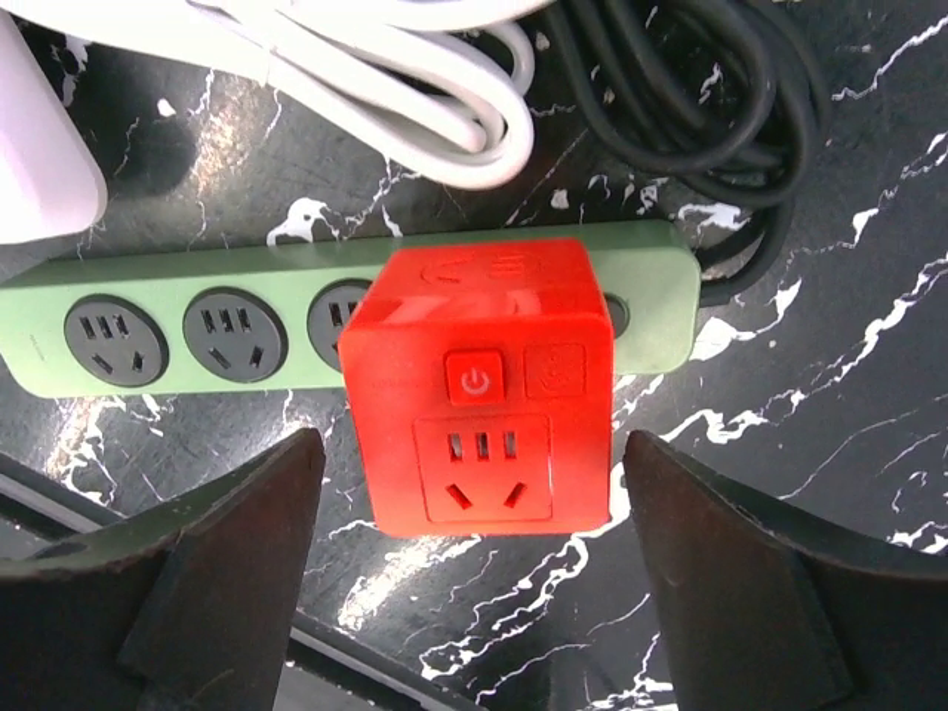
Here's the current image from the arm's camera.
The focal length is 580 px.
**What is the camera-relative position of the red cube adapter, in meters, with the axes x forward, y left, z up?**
0.127, 0.001, 0.003

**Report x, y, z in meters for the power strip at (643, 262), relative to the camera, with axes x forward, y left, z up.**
0.178, -0.050, 0.030

